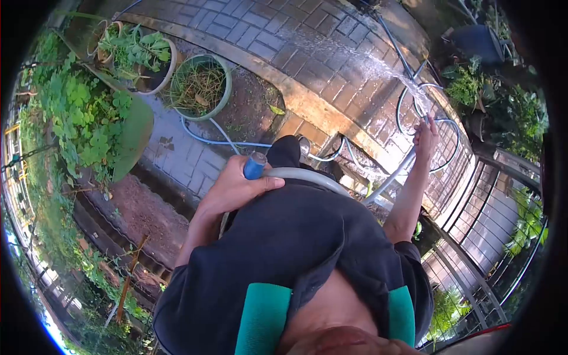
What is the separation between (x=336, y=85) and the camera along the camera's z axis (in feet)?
3.553

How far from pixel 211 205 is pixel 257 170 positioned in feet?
0.278

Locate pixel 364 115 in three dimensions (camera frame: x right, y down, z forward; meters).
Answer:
(0.610, -0.411, 1.130)

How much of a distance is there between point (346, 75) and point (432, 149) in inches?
36.48

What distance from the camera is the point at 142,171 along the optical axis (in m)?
1.374

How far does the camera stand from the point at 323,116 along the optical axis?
1160 millimetres

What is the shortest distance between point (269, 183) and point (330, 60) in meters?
1.115

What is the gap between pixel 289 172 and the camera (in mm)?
287

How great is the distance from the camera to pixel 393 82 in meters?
1.013

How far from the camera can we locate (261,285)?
129 mm

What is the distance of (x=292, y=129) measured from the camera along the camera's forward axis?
47.27 inches

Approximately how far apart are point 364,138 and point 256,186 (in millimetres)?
1168

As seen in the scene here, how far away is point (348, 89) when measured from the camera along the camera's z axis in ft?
3.546

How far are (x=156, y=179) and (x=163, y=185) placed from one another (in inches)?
4.50

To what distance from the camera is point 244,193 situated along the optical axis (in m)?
0.254

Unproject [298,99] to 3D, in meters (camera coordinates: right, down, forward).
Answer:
(0.137, -0.495, 1.125)

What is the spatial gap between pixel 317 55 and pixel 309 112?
1.324ft

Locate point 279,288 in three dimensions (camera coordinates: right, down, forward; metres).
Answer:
(0.001, 0.094, 0.128)
